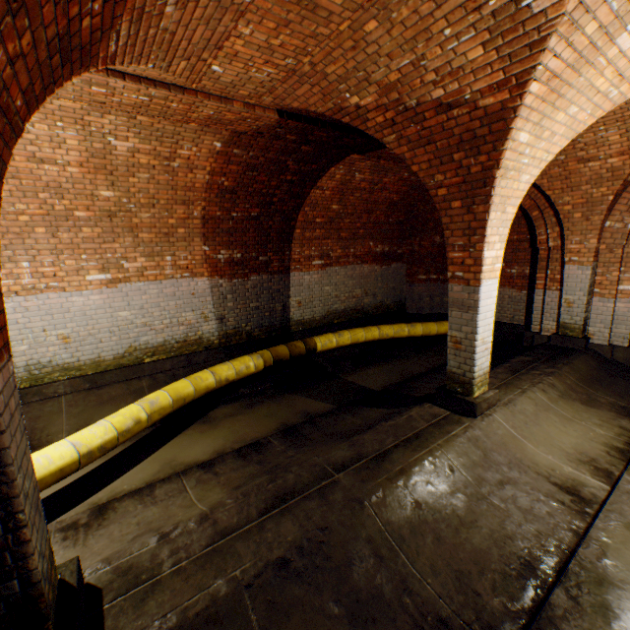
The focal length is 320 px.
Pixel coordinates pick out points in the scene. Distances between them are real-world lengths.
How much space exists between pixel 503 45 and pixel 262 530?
182 inches

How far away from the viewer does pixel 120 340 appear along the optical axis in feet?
20.2

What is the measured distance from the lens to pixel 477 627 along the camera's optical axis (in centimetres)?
226

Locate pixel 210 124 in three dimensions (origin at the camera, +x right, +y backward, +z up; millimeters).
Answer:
(-1572, -4723, 2856)

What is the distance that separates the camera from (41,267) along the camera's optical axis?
5.30 metres

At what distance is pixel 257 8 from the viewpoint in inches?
105

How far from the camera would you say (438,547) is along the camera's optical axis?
2.80 meters

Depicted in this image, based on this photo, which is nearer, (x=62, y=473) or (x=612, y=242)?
(x=62, y=473)

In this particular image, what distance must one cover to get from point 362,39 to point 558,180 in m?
5.66

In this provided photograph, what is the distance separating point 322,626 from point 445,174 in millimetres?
4590

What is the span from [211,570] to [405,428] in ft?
8.81

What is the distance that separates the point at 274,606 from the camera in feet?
7.36

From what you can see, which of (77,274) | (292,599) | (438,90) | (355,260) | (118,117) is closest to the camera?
(292,599)

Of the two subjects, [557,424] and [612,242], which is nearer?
[557,424]

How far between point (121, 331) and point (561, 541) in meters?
7.09

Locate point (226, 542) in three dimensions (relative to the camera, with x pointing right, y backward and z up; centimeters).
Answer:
(-73, -261, -189)

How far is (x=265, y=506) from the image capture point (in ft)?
9.75

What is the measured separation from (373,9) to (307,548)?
4.57 metres

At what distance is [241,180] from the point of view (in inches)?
251

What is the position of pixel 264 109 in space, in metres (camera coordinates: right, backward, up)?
(-0.72, -4.46, 2.90)

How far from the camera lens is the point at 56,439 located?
4.84 meters

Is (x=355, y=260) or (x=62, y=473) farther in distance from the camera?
(x=355, y=260)

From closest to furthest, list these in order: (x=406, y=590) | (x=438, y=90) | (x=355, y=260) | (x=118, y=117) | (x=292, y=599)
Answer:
(x=292, y=599), (x=406, y=590), (x=438, y=90), (x=118, y=117), (x=355, y=260)
